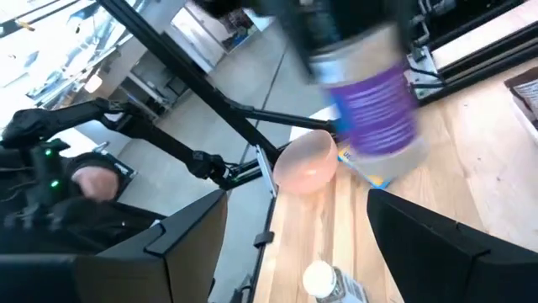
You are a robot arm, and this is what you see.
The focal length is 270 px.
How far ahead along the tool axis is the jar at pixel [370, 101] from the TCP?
around 1.9 inches
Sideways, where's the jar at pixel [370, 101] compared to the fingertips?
1.7 inches to the right
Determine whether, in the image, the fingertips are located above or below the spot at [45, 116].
below
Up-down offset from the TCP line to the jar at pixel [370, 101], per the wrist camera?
1.2 inches up
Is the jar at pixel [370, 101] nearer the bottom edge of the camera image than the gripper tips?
no
